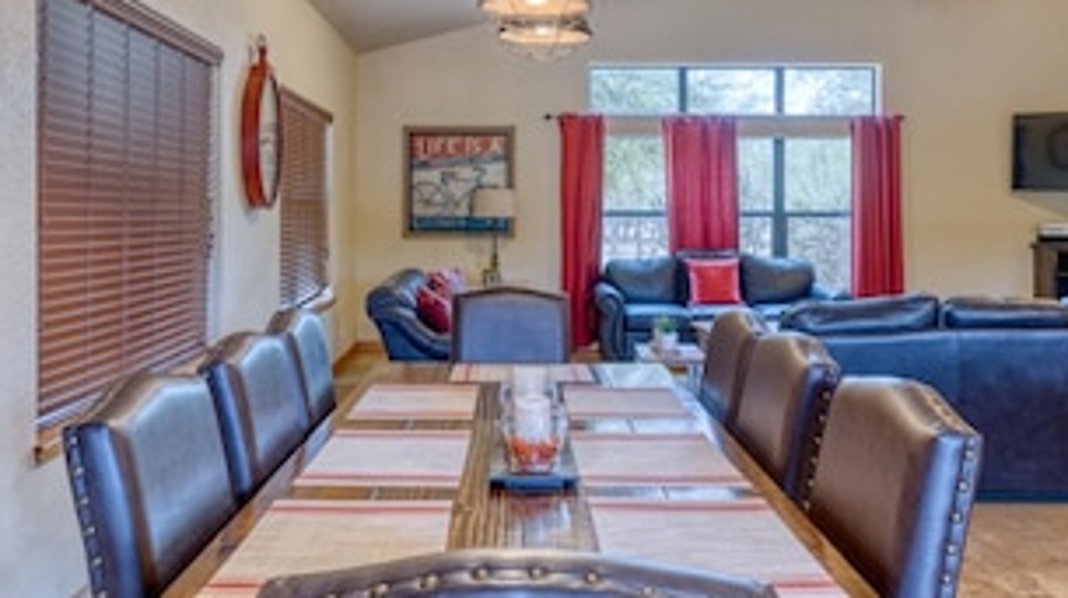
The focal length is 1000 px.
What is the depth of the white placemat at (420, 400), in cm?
256.4
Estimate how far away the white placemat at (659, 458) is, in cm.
195.2
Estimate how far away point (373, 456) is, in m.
1.985
